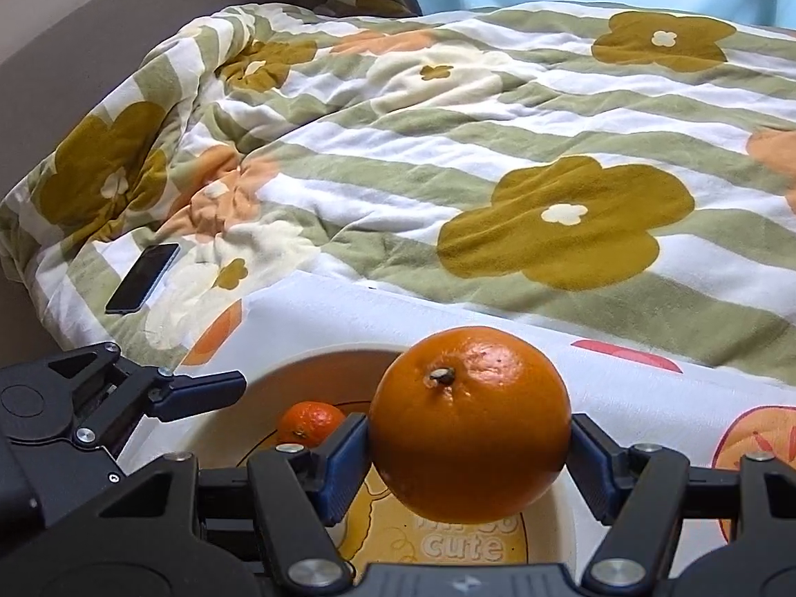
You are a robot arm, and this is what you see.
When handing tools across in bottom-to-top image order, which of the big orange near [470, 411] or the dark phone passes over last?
the dark phone

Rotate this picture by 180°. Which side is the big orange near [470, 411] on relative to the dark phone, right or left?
left

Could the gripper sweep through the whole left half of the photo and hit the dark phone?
yes

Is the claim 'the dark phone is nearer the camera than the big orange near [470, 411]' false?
yes

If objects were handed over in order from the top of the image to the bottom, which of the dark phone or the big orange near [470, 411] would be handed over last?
the big orange

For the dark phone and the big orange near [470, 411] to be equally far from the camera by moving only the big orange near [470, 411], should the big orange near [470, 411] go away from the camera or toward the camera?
away from the camera

